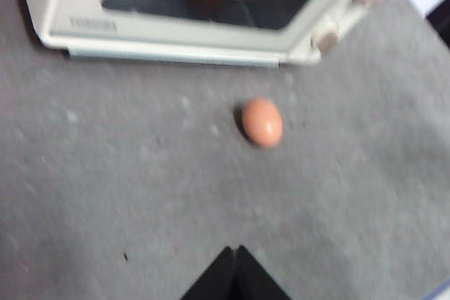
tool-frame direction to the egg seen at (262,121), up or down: Down.
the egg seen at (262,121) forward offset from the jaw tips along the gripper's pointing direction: 32.8 cm.
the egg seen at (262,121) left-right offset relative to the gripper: Right: 2.8 cm.
